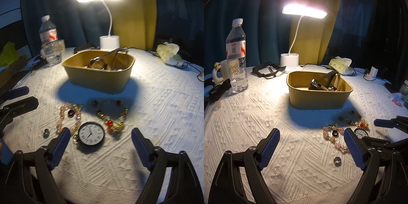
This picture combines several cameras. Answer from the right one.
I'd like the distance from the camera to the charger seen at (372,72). 45.0 centimetres.
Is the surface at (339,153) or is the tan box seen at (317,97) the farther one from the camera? The tan box seen at (317,97).
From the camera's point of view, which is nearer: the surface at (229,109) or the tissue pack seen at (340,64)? The surface at (229,109).
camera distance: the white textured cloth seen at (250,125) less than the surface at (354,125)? Yep.
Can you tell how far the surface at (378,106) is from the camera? 26.8 centimetres.
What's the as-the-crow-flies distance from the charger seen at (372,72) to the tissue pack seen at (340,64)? 21.6 centimetres.
